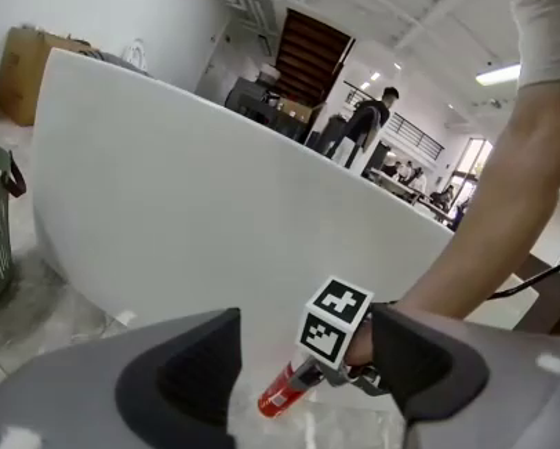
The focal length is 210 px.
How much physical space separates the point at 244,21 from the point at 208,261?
210.90 inches

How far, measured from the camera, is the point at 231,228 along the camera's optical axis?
0.303 meters

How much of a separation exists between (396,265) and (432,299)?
120mm

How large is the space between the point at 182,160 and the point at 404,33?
360.6 centimetres

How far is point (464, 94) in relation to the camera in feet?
7.676

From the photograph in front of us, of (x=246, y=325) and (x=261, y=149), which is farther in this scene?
(x=246, y=325)

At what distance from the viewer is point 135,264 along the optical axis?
36.3 cm

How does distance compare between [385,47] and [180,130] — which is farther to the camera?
[385,47]

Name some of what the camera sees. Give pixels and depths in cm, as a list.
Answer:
- bottle (283,393): 31.3 cm

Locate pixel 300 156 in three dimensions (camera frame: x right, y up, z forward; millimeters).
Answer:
(25, 86, 253)

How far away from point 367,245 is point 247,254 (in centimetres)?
17.9

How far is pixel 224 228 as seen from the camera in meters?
0.304

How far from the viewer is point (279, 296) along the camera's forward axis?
0.341 meters

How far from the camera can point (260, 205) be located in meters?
0.284

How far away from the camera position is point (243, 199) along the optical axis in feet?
0.932

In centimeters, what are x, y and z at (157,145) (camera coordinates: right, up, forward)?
(-17.9, 11.1, 27.1)

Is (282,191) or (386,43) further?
(386,43)

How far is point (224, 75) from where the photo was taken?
13.762 feet
